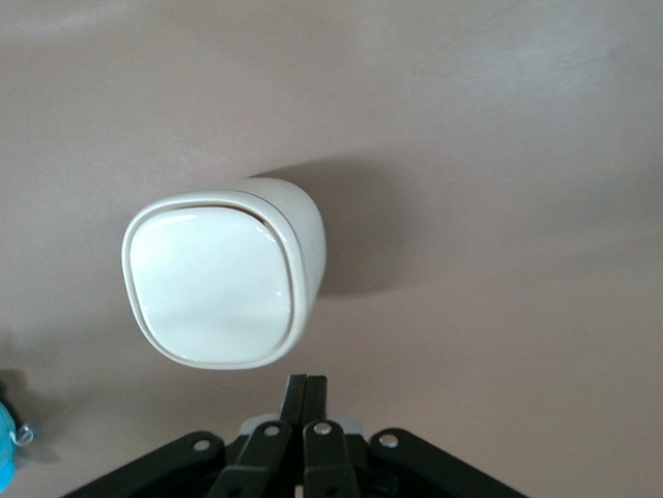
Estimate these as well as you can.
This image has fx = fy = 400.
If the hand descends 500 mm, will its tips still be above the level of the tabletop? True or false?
false

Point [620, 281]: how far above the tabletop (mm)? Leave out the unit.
0

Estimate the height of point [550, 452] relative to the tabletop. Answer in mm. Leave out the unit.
0

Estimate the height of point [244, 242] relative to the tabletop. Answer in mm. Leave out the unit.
138

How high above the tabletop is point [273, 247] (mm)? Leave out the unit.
137

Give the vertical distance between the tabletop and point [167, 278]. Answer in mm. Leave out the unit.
140

